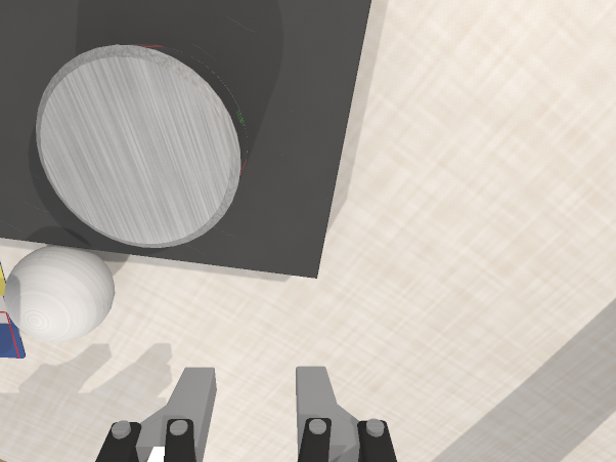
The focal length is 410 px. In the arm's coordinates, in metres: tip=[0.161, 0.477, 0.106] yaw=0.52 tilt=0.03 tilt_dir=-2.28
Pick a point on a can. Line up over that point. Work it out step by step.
Can: at (141, 143)
Where the gripper would land: (272, 244)
Error right in the picture ≈ -0.050 m
Error up in the picture ≈ 0.062 m
Picture right, in the arm's axes = (cos(yaw), sin(yaw)) = (cos(0.52), sin(0.52)) = (0.868, 0.497)
Picture up, in the arm's axes = (-sin(yaw), cos(yaw)) = (-0.497, 0.868)
Move = error right · picture right + error up · picture up = -0.050 · (0.868, 0.497) + 0.062 · (-0.497, 0.868) = (-0.074, 0.029) m
Goal = tip + move = (0.161, 0.477) + (-0.074, 0.029) = (0.087, 0.506) m
Length of the move = √((-0.074)² + 0.029²) = 0.079 m
Lined up to begin with (within 0.02 m)? 0.079 ≥ 0.02, so no
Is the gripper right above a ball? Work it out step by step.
Ball: at (59, 293)
Where the gripper would land: (272, 244)
Error right in the picture ≈ -0.112 m
Error up in the picture ≈ -0.020 m
Picture right, in the arm's axes = (cos(yaw), sin(yaw)) = (cos(0.52), sin(0.52)) = (0.868, 0.497)
Picture up, in the arm's axes = (-sin(yaw), cos(yaw)) = (-0.497, 0.868)
Move = error right · picture right + error up · picture up = -0.112 · (0.868, 0.497) + (-0.020) · (-0.497, 0.868) = (-0.087, -0.073) m
Goal = tip + move = (0.161, 0.477) + (-0.087, -0.073) = (0.074, 0.404) m
Length of the move = √((-0.087)² + (-0.073)²) = 0.114 m
Lined up (within 0.02 m)? 0.114 ≥ 0.02, so no
